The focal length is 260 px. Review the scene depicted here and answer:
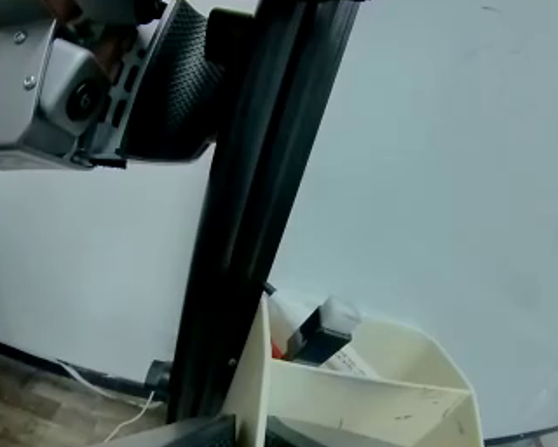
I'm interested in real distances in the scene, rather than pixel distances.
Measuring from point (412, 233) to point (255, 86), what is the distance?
737mm

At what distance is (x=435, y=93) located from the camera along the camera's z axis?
26.50 inches

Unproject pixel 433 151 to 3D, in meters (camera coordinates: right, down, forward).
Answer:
(0.425, -0.213, 0.698)

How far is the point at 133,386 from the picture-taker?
846 millimetres

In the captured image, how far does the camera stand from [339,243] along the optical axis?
714 millimetres

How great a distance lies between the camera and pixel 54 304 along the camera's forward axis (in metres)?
0.746

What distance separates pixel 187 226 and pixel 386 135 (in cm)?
58.9

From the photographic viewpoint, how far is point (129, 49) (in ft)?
0.366

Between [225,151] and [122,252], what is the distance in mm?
770

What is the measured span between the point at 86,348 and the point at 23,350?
1.288 ft

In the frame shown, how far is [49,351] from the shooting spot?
0.792 m

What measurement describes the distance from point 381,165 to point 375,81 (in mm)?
217

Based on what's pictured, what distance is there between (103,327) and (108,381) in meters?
0.289

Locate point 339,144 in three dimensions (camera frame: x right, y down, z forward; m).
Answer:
(0.151, -0.202, 0.671)

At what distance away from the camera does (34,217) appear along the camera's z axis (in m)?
0.669

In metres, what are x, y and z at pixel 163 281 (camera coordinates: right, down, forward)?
(-0.363, 0.173, 0.762)

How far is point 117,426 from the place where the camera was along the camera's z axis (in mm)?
727

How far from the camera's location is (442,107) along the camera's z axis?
0.682m
